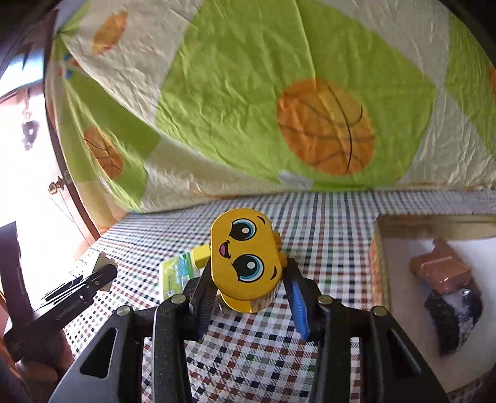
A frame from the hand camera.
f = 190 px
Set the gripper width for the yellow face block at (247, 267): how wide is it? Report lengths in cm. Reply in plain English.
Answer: Somewhere near 3.8 cm.
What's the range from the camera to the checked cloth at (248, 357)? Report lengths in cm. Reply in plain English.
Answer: About 13.4 cm from the camera.
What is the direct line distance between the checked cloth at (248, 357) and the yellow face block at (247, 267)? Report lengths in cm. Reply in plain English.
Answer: Around 10.5 cm, point to point.
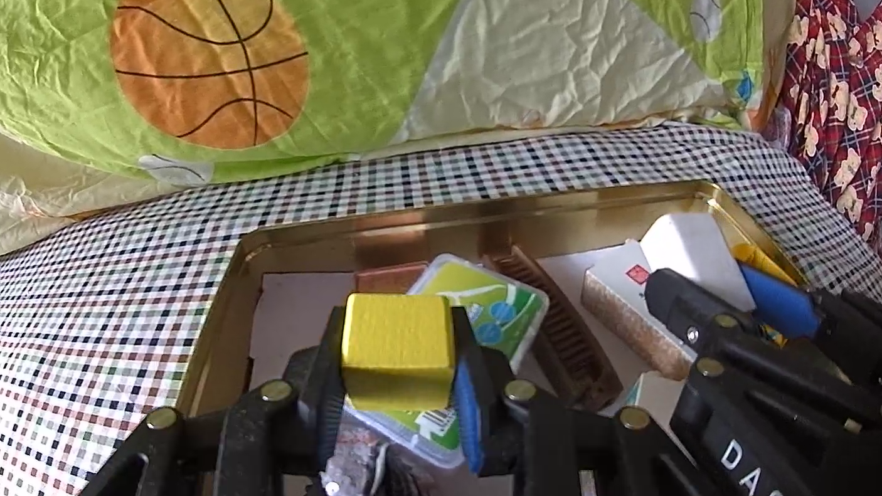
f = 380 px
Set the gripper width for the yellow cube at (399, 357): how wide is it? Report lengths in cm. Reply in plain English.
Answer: Somewhere near 2.8 cm.
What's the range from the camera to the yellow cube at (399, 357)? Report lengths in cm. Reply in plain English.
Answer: About 9.1 cm from the camera.
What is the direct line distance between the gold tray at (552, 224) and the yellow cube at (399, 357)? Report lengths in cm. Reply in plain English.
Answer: Around 13.8 cm, point to point.
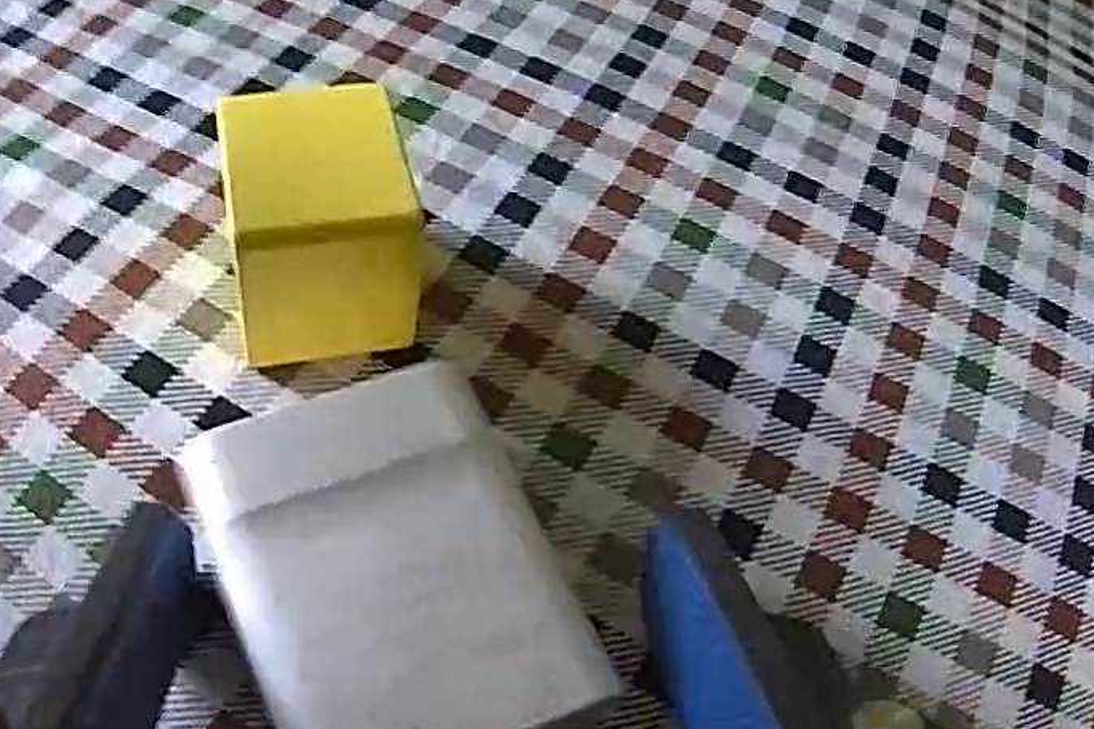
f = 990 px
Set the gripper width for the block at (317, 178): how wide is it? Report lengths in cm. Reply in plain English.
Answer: Somewhere near 2.4 cm.
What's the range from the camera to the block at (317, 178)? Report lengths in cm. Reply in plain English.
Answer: About 12.7 cm from the camera.
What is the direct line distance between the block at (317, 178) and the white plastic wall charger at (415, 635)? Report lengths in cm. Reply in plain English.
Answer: Around 5.9 cm, point to point.
